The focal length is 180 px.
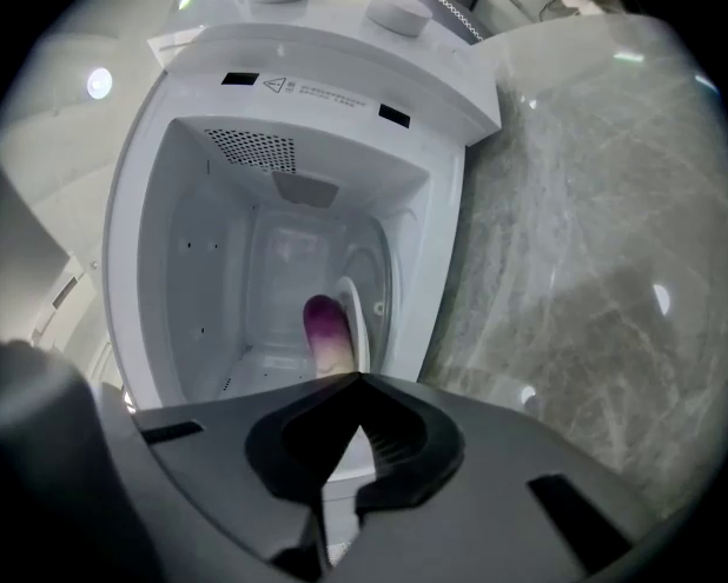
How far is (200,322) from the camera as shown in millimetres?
181

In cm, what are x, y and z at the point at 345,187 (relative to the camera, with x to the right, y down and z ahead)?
(-1.8, -10.4, 16.3)

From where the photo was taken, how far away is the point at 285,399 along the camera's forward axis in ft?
0.220

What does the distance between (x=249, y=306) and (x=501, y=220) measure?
388mm

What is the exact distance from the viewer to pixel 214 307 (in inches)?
8.42

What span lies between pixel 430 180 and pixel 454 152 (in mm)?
37

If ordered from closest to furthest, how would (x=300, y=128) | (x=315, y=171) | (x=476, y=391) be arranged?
(x=300, y=128)
(x=476, y=391)
(x=315, y=171)

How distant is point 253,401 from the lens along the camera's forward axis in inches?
2.45

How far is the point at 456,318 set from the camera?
0.137 metres

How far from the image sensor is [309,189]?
0.180 m

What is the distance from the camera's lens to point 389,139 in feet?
0.307

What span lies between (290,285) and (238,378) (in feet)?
0.617

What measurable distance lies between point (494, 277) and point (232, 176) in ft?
0.874

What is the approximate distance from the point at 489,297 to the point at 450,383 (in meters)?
0.074

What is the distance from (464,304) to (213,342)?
31.5cm

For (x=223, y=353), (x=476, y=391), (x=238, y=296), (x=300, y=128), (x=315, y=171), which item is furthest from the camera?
(x=238, y=296)

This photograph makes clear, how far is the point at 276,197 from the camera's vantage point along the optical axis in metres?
0.221

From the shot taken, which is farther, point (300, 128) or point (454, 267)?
point (454, 267)

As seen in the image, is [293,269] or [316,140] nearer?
[316,140]

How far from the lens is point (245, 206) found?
0.773 feet

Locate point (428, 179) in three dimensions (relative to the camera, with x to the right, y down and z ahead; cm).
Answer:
(4.6, -8.0, 11.1)

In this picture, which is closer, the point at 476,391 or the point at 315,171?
the point at 476,391

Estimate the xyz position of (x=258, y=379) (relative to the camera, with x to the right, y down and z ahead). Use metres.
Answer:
(-0.181, 0.152, 0.262)
